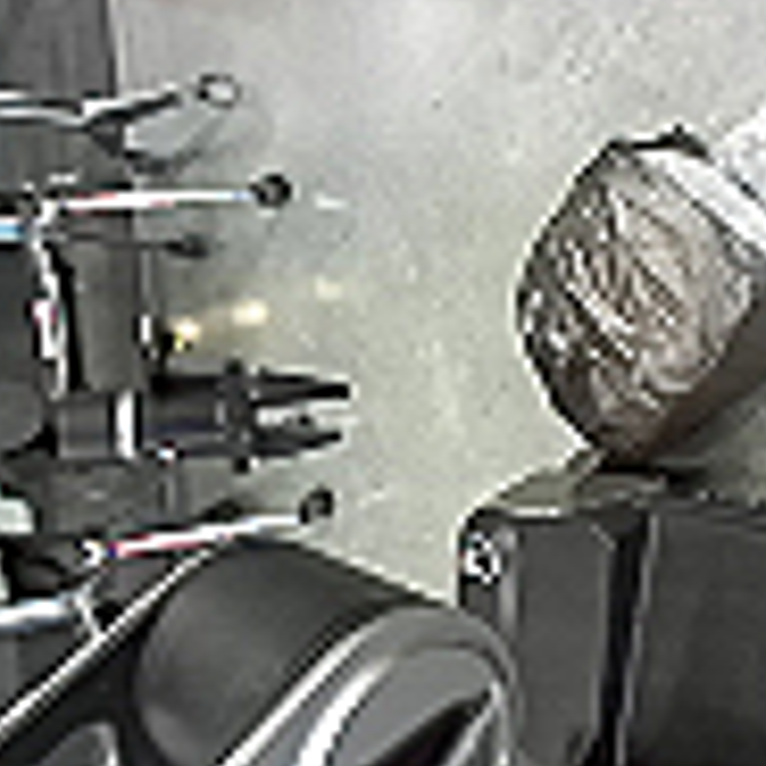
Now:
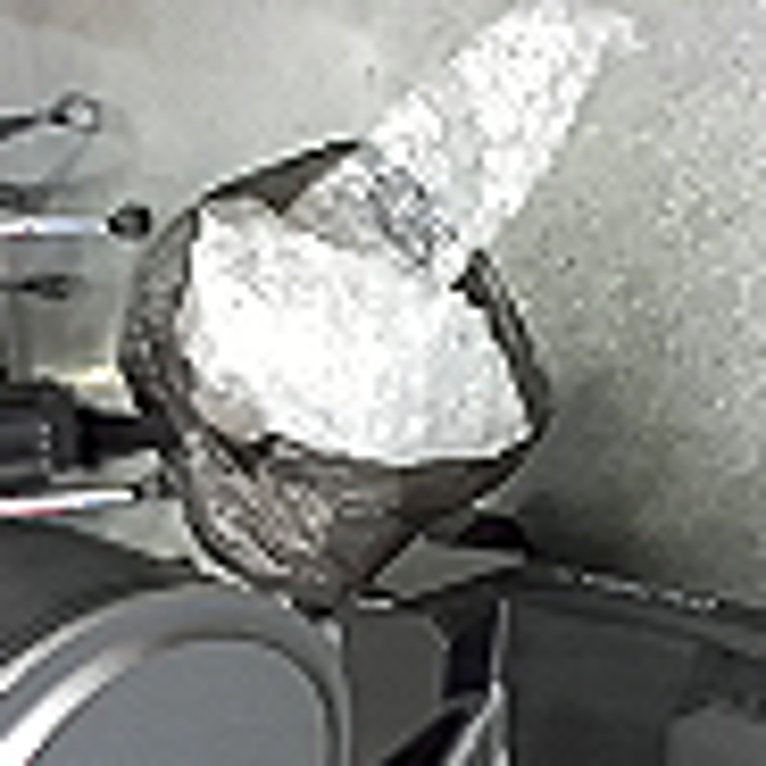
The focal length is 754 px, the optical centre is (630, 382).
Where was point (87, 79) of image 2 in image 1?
[221, 55]
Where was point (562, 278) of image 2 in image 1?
hidden
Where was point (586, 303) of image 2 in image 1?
hidden
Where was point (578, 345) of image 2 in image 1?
hidden
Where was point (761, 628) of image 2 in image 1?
out of view
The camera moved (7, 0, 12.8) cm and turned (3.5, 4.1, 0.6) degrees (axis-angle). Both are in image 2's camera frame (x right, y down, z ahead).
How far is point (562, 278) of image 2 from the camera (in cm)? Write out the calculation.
In image 1: hidden, so can't triangulate
Estimated depth ≈ 79.1 cm
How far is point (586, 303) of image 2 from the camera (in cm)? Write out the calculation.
In image 1: hidden, so can't triangulate
Estimated depth ≈ 77.2 cm
